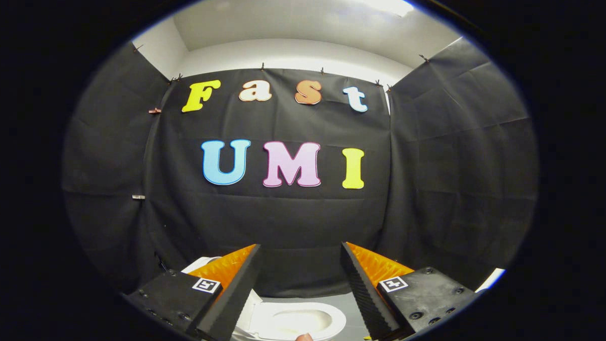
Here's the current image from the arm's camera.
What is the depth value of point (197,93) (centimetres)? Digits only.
97.4
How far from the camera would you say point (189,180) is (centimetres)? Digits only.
87.2
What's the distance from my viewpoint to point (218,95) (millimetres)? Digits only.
1002
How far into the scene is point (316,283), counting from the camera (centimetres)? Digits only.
93.3
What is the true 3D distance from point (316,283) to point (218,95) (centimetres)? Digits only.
176.6
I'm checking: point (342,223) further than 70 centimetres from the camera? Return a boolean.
True
